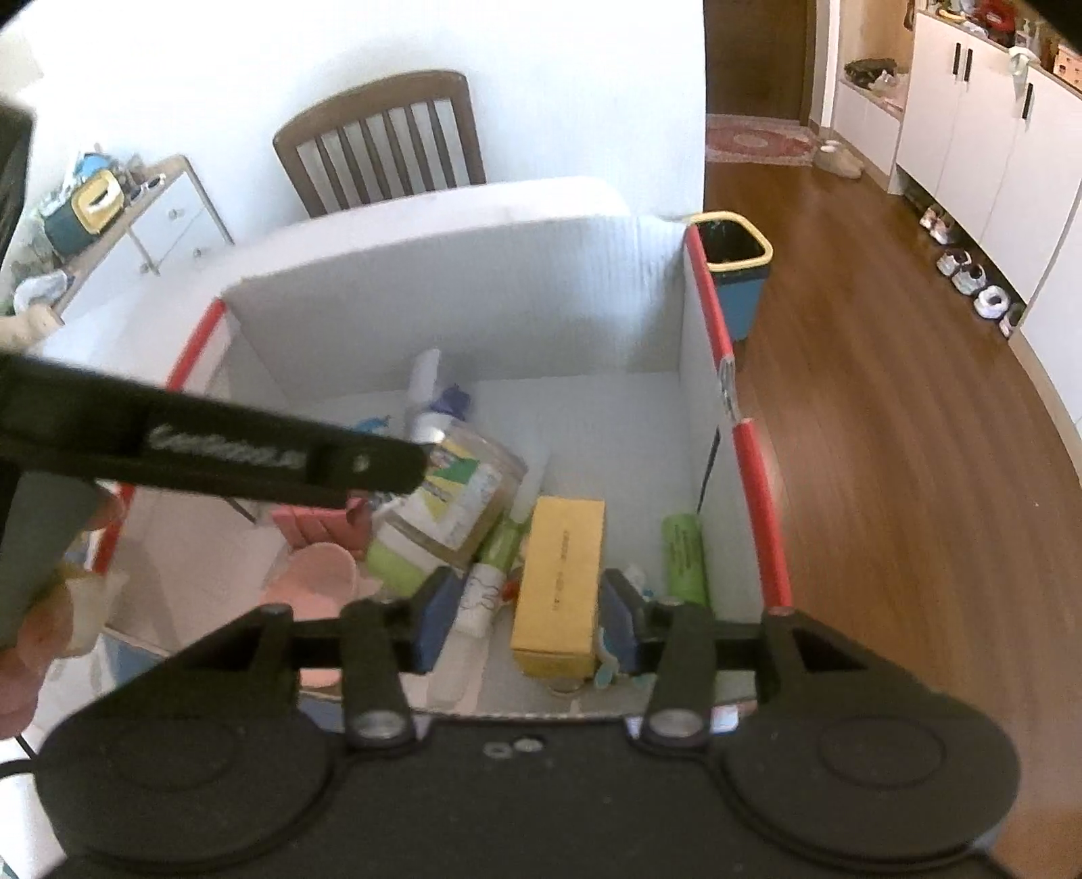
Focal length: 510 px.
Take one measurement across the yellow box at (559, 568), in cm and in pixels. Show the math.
Physical size ≈ 7.7 cm
Endpoints: (551, 682), (565, 498)
Apparent size = √((565 - 551)² + (682 - 498)²) = 185 px
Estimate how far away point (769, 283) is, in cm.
137.2
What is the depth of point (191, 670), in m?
0.060
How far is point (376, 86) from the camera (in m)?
0.806
